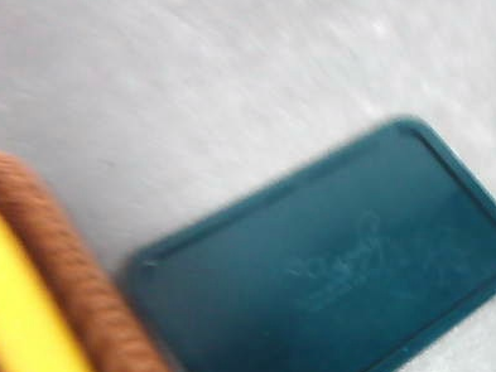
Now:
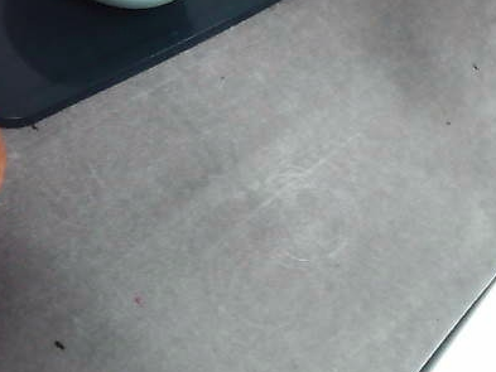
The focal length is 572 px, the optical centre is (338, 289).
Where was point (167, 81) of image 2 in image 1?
out of view
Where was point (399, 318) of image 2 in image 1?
out of view
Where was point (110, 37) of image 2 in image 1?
[348, 359]
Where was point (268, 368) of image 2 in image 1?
out of view
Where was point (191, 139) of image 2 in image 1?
out of view
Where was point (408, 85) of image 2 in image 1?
out of view
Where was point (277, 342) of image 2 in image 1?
out of view
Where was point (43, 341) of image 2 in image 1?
out of view
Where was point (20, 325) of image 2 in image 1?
out of view
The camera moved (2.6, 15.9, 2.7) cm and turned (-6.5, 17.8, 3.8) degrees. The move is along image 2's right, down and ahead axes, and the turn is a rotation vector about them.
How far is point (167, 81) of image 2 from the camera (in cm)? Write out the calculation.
Same point in image 1: out of view, so can't triangulate
Depth by eye ≈ 35.6 cm
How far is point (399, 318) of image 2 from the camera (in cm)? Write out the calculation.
Same point in image 1: out of view, so can't triangulate
Depth by eye ≈ 37.6 cm
